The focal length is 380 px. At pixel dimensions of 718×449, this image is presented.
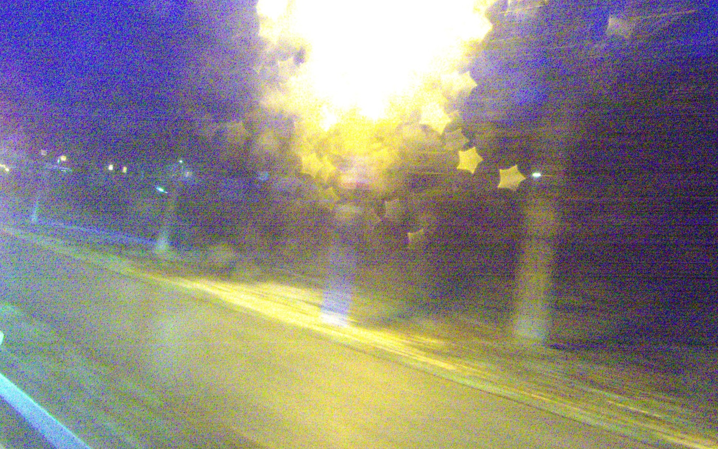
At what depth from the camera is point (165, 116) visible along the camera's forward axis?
453 inches

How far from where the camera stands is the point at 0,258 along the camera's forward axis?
789 centimetres

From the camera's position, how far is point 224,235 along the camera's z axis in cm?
3022

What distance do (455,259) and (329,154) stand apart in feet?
21.4

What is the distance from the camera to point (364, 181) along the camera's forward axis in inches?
236

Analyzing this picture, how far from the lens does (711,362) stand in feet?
20.6

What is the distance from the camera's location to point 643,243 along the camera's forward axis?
30.8ft

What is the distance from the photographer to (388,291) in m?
10.1

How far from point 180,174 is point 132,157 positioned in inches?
60.7

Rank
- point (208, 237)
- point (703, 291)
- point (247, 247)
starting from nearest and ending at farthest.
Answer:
point (703, 291) < point (247, 247) < point (208, 237)

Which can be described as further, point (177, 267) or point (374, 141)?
point (177, 267)

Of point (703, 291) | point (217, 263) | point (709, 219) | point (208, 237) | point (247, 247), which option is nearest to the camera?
point (703, 291)

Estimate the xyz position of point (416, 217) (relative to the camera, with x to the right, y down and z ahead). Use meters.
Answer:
(2.23, -0.25, 14.75)

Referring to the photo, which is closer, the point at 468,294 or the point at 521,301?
the point at 521,301

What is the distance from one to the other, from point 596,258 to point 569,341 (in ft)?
10.2

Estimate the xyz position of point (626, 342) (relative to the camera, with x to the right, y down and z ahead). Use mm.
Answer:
(5044, 2145, 7109)

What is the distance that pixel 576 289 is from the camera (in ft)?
29.0

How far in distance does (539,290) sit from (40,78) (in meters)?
13.6

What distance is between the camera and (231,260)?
16.7 meters

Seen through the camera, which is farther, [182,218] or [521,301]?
[182,218]

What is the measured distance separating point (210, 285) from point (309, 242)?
9.32 m

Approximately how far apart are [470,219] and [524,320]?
5.19 m

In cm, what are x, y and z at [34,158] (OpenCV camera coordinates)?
(-1635, -317, 1954)
